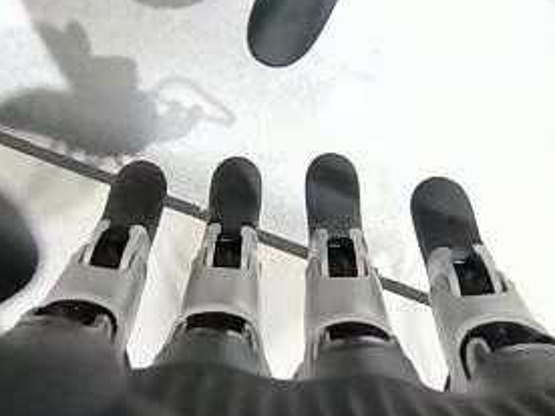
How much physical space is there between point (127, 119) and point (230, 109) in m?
0.101

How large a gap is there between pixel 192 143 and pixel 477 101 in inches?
10.96

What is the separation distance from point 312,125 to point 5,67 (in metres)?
0.302

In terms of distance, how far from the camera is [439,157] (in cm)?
60.2

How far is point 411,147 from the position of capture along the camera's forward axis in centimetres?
59.8

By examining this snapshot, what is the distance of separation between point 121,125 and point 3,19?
14.8 centimetres

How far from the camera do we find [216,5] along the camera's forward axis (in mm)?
552

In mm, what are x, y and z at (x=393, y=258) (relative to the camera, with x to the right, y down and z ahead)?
(117, 50, 622)

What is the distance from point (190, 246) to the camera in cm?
45.1

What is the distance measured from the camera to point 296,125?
58.7 centimetres

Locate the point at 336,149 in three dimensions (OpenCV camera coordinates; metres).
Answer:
(0.058, -0.059, 0.594)

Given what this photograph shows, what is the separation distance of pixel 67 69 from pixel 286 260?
0.280 metres

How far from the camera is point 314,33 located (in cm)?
54.8

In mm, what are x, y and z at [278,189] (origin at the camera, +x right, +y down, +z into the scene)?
(0, -19, 600)

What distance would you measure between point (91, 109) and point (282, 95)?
186 mm

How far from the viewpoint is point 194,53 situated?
562mm

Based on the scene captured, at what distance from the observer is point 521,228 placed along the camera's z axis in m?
0.625

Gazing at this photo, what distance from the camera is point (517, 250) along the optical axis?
0.631 m
